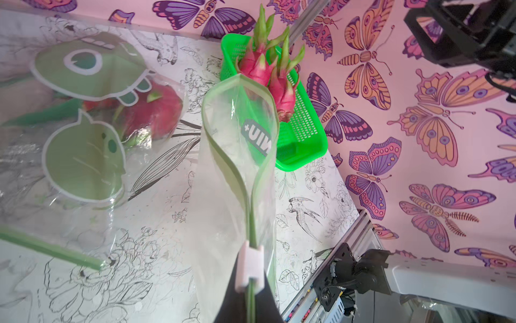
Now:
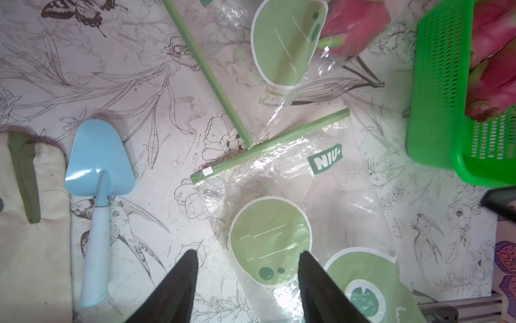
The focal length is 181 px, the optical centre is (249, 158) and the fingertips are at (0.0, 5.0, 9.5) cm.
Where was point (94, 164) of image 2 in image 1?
out of view
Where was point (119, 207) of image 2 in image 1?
out of view
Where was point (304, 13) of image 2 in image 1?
[93, 136]
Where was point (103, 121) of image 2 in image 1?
out of view
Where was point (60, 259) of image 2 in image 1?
out of view
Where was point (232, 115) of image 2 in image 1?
[62, 253]
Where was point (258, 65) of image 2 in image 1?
[70, 194]
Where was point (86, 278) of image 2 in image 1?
out of view
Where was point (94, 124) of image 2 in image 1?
out of view
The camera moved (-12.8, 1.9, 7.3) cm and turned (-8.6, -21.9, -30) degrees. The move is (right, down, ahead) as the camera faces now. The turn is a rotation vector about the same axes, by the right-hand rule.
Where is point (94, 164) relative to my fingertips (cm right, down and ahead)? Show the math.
Match in image 1: out of view, so can't triangulate
Depth ≈ 21.6 cm
Right of the camera = (x − centre x) × depth ÷ focal length = (94 − 249) × 21.6 ÷ 181 = -18.5 cm
Down from the camera = (y − centre y) × depth ÷ focal length = (164 − 158) × 21.6 ÷ 181 = 0.7 cm
From the fingertips = (right, down, depth) − fingertips = (-18.5, 0.7, 21.6) − (0.0, 5.0, 9.5) = (-18.5, -4.3, 12.1) cm
Would the fingertips close on that exact spot? no
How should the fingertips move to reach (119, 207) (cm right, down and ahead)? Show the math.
Match in image 1: out of view, so can't triangulate
Depth ≈ 23.8 cm
Right of the camera ≈ -17.1 cm
Down from the camera ≈ 6.0 cm
From the fingertips = (right, down, depth) − fingertips = (-17.1, 6.0, 23.8) − (0.0, 5.0, 9.5) = (-17.1, 1.0, 14.3) cm
Would the fingertips close on that exact spot? no
